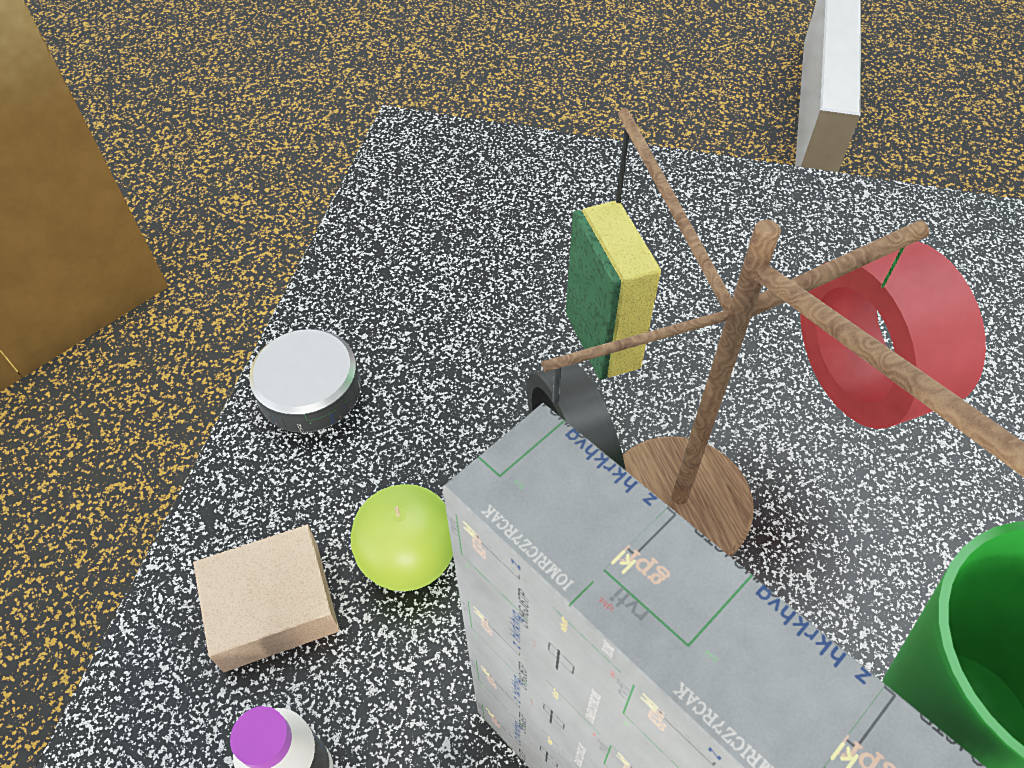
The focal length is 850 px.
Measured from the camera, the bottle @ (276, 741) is 45.2 cm away.
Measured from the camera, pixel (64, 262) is 163.4 cm away.
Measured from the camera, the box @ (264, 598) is 56.7 cm away.
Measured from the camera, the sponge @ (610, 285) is 54.5 cm away.
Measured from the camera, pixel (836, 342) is 57.4 cm away.
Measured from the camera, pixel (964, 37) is 237.8 cm away.
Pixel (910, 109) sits 219.6 cm from the camera.
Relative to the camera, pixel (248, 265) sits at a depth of 189.6 cm.
